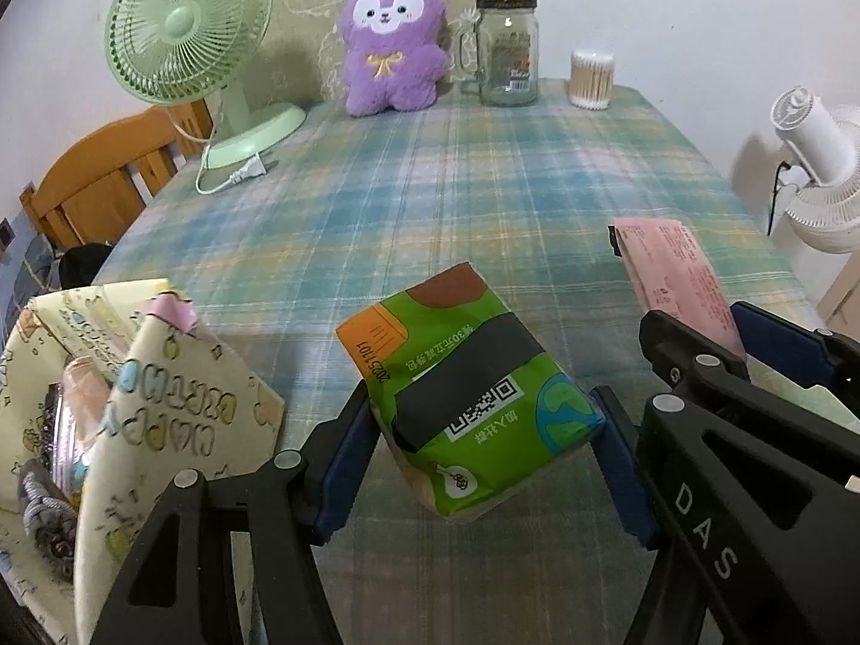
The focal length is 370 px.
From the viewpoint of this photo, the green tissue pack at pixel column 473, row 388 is 9.9 cm away.
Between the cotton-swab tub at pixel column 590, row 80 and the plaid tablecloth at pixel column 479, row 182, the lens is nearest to the plaid tablecloth.
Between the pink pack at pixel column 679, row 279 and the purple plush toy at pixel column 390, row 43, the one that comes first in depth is the pink pack.
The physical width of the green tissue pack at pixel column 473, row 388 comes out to 5.2 cm.
